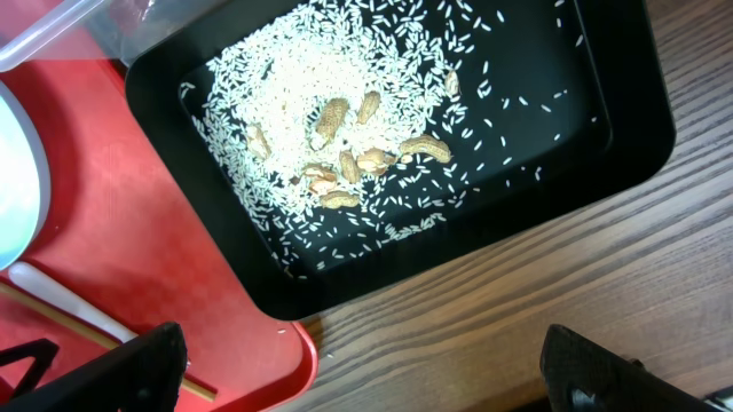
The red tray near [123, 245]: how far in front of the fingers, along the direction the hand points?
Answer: Looks like 17.2 centimeters.
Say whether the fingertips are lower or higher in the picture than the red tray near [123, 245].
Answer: The fingertips are lower in the picture.
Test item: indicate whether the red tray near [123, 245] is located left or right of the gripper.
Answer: Left, I think.
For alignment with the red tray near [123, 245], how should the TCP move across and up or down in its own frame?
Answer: The gripper should go 18.6 centimeters left and 7.5 centimeters down.
